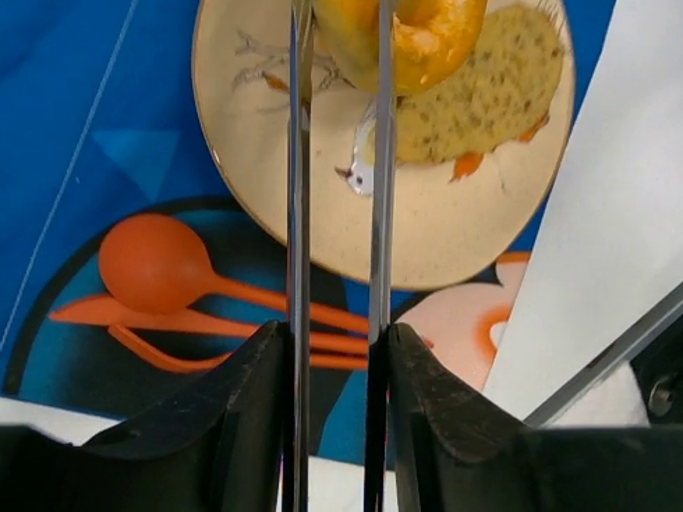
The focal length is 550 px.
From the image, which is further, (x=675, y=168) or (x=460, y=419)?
(x=675, y=168)

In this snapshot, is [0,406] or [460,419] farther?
[0,406]

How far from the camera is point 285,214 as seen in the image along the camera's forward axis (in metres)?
0.237

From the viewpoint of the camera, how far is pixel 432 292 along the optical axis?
0.297 meters

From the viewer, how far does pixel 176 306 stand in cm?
23.6

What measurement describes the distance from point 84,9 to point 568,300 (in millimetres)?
304

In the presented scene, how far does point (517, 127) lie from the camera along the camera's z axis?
28.1cm

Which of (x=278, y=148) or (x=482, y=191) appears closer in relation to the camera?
(x=278, y=148)

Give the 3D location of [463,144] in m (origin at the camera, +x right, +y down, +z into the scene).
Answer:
(0.061, -0.056, 0.272)

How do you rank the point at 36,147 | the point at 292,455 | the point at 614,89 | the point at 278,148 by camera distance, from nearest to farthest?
the point at 292,455 → the point at 36,147 → the point at 278,148 → the point at 614,89

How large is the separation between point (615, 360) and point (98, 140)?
0.348 m

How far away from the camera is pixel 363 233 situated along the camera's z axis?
10.33 inches

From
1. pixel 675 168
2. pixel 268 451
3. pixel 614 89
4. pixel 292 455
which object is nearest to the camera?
pixel 268 451

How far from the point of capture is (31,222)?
0.215 meters

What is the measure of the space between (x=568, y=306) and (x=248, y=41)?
250 millimetres

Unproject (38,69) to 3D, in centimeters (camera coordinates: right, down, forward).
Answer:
(-11.4, -7.0, 20.8)

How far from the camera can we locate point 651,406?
39.5cm

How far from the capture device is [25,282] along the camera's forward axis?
0.216 meters

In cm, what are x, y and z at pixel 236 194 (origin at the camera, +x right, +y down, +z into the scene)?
(-4.2, -2.5, 22.3)

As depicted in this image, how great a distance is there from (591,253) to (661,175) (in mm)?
82

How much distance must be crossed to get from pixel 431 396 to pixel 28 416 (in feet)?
0.666

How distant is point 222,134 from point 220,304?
0.245 ft

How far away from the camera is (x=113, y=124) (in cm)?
22.2
